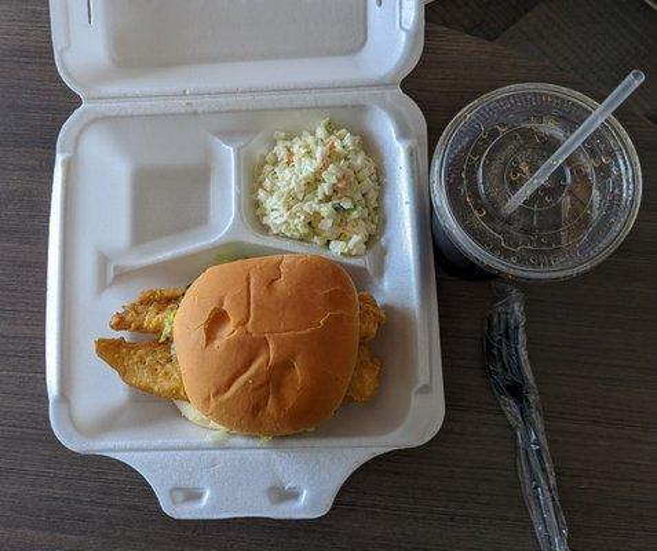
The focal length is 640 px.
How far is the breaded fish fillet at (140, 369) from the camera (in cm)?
33.2
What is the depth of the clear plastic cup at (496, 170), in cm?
30.6
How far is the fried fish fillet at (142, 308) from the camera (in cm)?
34.2
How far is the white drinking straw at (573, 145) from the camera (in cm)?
27.8
